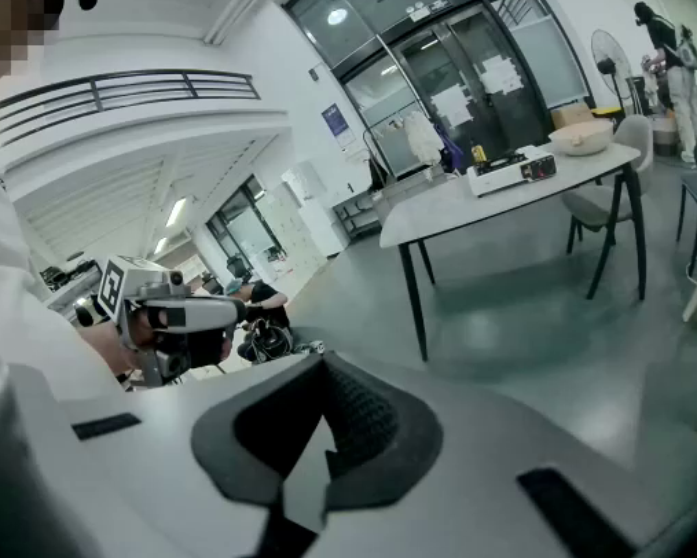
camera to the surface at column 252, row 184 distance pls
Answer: 4.14 metres
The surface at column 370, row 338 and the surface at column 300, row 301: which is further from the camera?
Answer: the surface at column 300, row 301
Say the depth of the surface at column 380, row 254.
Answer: 2.66 metres
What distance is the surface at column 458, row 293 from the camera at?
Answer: 1.41 metres
